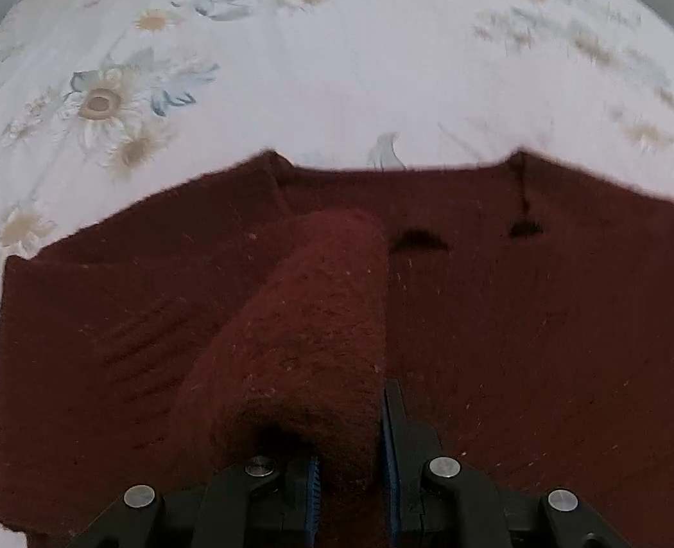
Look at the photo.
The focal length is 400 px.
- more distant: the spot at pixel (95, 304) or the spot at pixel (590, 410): The spot at pixel (95, 304).
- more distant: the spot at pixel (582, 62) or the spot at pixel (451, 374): The spot at pixel (582, 62).
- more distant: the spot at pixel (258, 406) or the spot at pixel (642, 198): The spot at pixel (642, 198).
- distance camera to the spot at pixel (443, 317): 0.193 metres.
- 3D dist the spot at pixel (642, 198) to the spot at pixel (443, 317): 0.188 metres.
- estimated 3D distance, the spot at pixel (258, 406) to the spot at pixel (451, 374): 0.122 metres.
